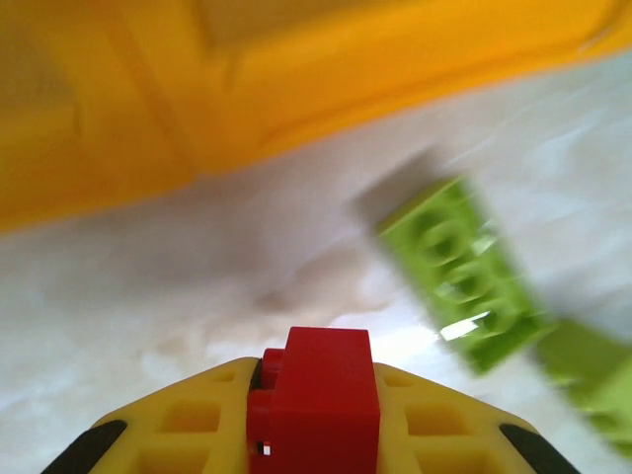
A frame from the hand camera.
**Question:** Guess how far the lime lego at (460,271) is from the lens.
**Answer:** About 5.0 inches

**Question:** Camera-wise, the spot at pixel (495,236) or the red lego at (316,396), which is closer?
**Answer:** The red lego at (316,396)

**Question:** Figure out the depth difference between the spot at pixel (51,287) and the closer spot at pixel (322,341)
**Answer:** About 1.6 inches

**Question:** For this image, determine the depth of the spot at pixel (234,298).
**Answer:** About 5.1 inches

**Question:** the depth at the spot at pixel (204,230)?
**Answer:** About 4.9 inches

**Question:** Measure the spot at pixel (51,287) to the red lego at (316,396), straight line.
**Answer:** About 4.0 inches

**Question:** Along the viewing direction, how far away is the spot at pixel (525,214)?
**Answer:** About 5.4 inches

